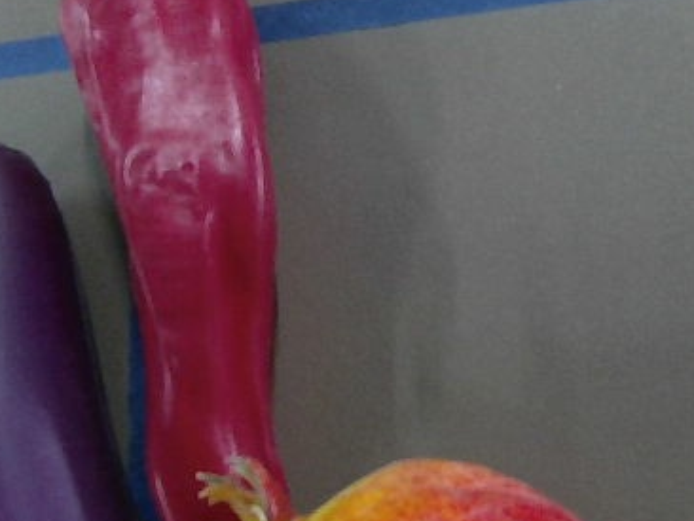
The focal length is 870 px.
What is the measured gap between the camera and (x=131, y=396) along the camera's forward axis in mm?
213

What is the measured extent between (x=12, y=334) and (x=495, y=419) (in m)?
0.104

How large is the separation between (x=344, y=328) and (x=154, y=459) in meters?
0.050

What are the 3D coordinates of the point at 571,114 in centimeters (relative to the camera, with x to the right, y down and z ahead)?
(5.1, -3.3, 19.4)

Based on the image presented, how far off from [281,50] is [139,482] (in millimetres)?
108

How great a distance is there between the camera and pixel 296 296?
0.673ft

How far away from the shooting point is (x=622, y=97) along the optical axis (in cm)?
19.1

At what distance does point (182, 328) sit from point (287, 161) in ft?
0.171

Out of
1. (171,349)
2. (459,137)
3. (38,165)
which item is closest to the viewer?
(171,349)

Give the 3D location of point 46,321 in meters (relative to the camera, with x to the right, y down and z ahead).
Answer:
(-0.064, 0.013, 0.191)

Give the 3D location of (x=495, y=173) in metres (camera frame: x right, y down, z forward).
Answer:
(0.034, -0.020, 0.197)

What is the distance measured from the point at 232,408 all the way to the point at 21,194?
0.069 m

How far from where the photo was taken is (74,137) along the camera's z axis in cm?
22.6

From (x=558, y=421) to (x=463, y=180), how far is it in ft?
0.187

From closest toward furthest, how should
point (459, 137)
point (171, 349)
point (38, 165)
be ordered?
point (171, 349)
point (459, 137)
point (38, 165)

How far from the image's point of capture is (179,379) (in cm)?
17.9

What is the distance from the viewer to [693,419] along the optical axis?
18.1 cm

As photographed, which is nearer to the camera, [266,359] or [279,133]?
[266,359]

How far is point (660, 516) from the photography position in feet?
0.593

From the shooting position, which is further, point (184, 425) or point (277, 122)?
point (277, 122)

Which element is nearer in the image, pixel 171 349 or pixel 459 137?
pixel 171 349

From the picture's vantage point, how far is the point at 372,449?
7.75 inches

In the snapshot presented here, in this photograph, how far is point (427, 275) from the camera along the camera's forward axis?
7.81 inches
